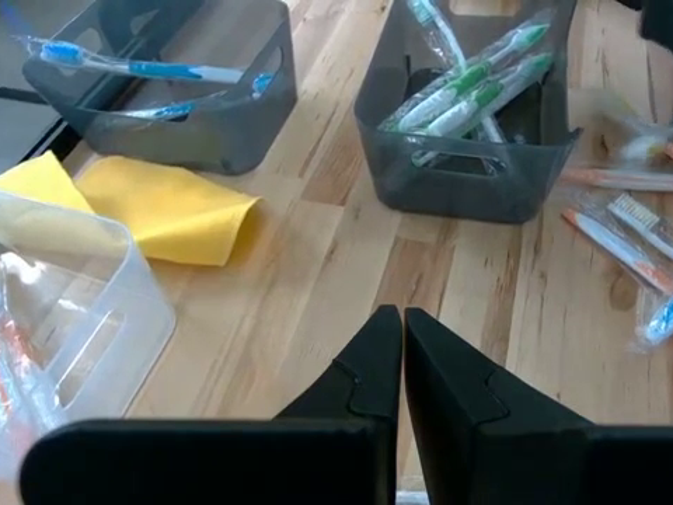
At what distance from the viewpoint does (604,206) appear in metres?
0.318

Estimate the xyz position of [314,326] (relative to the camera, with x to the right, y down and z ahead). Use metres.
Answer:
(-0.014, 0.048, 0.300)

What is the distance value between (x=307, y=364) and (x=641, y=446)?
0.857ft

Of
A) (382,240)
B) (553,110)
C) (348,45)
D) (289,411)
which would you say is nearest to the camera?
(289,411)

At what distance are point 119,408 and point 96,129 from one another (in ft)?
0.804

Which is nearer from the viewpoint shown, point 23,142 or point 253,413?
point 253,413

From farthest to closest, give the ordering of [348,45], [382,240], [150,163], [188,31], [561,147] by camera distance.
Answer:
[188,31] > [348,45] > [150,163] > [382,240] > [561,147]

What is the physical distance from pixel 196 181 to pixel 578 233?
0.299 m

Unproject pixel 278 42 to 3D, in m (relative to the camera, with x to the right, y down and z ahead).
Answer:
(-0.047, -0.172, 0.374)

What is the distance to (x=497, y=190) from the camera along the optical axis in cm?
29.3

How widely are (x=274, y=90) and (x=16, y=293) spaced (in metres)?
0.247

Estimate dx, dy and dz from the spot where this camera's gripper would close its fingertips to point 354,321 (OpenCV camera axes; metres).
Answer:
(-0.004, 0.025, 0.189)

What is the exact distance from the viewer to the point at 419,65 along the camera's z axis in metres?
0.386

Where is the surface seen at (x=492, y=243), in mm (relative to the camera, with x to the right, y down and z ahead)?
(111, -6, 316)

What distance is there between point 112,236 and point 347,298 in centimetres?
16.4

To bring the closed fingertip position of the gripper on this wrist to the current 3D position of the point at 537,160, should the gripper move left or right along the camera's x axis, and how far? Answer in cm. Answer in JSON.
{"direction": "right", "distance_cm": 10.4}

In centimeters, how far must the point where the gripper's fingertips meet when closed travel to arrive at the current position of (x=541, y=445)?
6.8

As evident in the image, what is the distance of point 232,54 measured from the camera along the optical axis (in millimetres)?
495

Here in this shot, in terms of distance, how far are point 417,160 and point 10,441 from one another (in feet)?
0.872

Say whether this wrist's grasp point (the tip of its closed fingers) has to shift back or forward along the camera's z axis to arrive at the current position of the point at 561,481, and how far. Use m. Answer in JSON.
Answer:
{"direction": "back", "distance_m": 0.071}

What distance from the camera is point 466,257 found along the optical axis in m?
0.313

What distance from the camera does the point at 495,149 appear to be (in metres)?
0.262

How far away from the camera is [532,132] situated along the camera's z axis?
367mm

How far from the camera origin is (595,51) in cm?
42.1

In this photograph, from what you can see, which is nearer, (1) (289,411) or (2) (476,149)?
(1) (289,411)

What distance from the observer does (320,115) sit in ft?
1.378

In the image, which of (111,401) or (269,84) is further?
(269,84)
